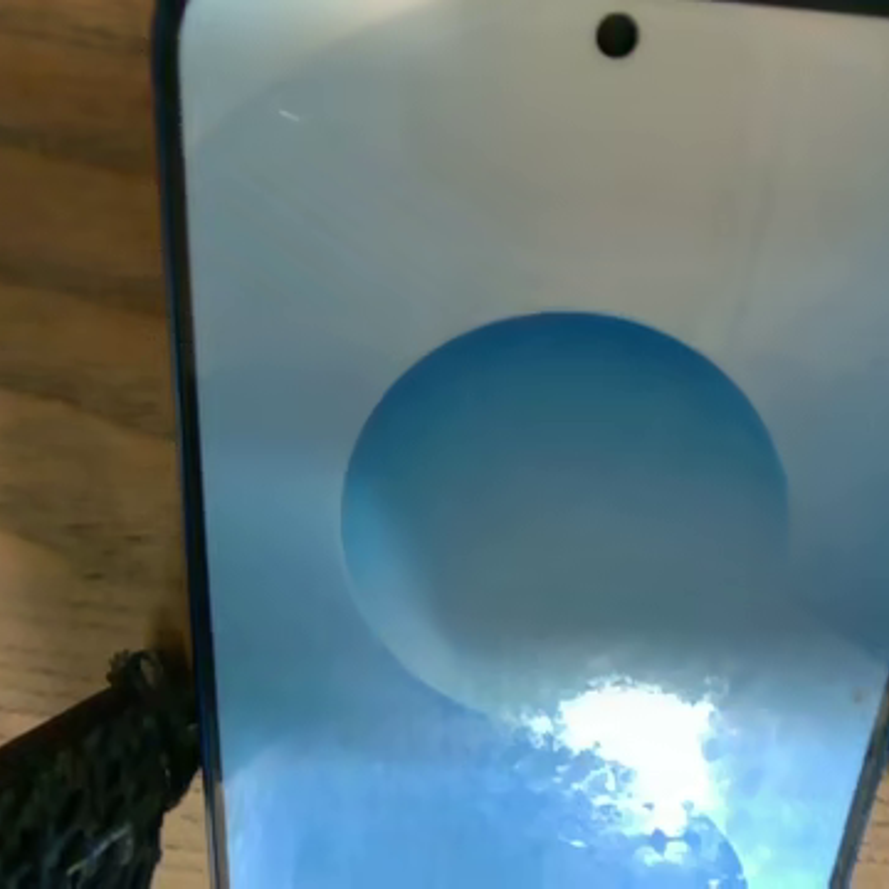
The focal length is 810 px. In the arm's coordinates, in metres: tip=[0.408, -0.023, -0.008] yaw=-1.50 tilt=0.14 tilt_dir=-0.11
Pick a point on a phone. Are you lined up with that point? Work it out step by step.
Phone: pixel (598, 243)
Where the gripper would land: (538, 729)
Offset right in the picture: about 0.005 m
Offset up in the picture: about 0.057 m
Picture right, in the arm's axes = (cos(yaw), sin(yaw)) = (cos(-1.50), sin(-1.50)) = (0.071, -0.997)
Picture up, in the arm's axes = (-sin(yaw), cos(yaw)) = (0.997, 0.071)
Move = offset right * picture right + offset up * picture up = 0.005 * (0.071, -0.997) + 0.057 * (0.997, 0.071) = (0.057, -0.001) m
Goal = tip + move = (0.408, -0.023) + (0.057, -0.001) = (0.465, -0.024) m
Length of the move = sqrt(0.057^2 + (-0.001)^2) = 0.057 m
Lined up (within 0.02 m)? 0.057 >= 0.02, so no
